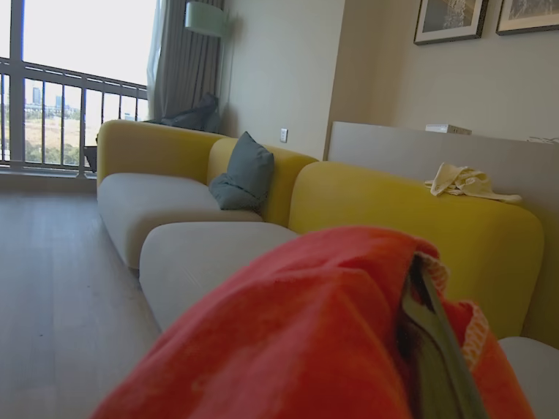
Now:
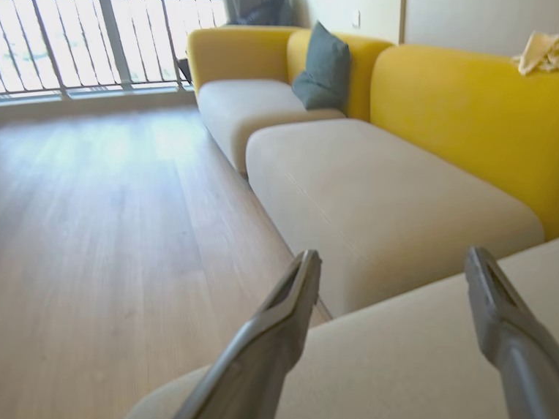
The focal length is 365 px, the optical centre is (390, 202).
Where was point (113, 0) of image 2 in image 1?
[27, 82]
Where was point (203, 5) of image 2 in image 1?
[128, 101]
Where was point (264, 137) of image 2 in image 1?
[166, 233]
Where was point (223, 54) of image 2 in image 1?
[138, 148]
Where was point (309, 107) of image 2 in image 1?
[225, 207]
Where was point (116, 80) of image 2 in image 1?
[5, 158]
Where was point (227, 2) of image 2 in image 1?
[153, 103]
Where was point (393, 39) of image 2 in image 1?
[317, 156]
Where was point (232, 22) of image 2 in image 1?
[155, 121]
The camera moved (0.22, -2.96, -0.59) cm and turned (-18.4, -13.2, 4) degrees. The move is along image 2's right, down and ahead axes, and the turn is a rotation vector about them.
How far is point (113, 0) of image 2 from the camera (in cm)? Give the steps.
Same point in image 1: (27, 82)
Lens distortion: too large to triangulate
Depth ≈ 258.2 cm
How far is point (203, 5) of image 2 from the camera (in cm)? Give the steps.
Same point in image 1: (128, 101)
Lens distortion: too large to triangulate
Depth ≈ 290.1 cm
